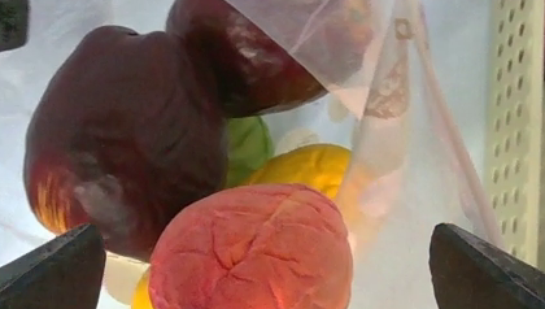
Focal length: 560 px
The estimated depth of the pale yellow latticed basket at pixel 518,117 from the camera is 0.288 meters.
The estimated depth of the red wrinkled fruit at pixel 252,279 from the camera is 0.153 meters.
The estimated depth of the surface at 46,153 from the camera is 0.190 meters.
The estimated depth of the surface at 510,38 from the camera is 0.314 meters.
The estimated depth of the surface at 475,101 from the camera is 0.347 meters.
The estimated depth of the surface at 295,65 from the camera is 0.224 meters.
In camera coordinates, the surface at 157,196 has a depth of 0.189 meters.
